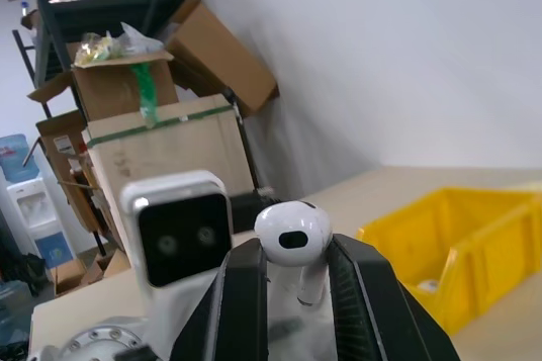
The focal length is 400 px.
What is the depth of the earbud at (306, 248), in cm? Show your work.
True size ≈ 1.5 cm
Opposite edges: (275, 263), (331, 237)
Size in the image = sqrt((331 - 275)^2 + (263 - 237)^2) = 62 px
Distance = focal length * true size / size in the image = 400 * 1.5 / 62 = 9.7 cm
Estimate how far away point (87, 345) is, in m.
0.219
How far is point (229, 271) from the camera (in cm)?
7.6
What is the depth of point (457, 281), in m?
0.306
